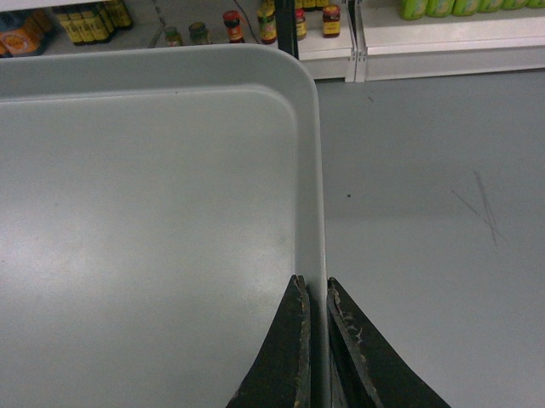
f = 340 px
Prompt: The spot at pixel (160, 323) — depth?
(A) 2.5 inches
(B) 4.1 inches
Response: B

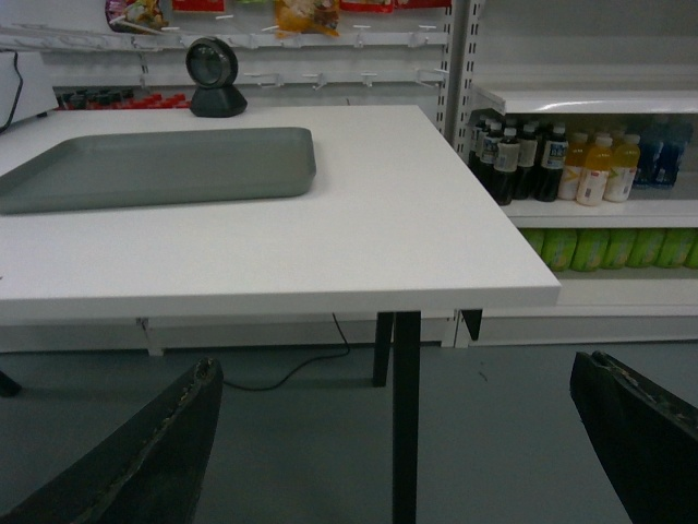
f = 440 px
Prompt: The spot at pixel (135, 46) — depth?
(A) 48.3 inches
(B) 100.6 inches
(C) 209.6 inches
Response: A

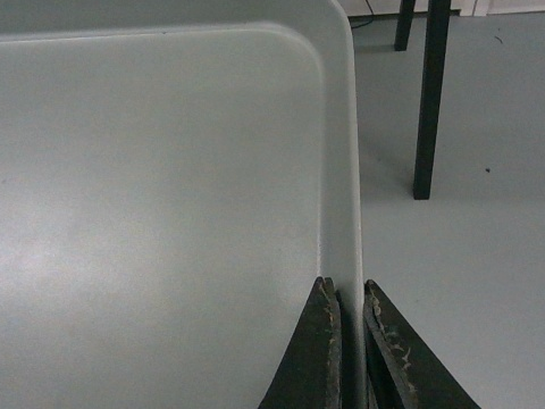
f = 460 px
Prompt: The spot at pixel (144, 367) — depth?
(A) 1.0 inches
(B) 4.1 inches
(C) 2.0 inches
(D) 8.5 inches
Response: B

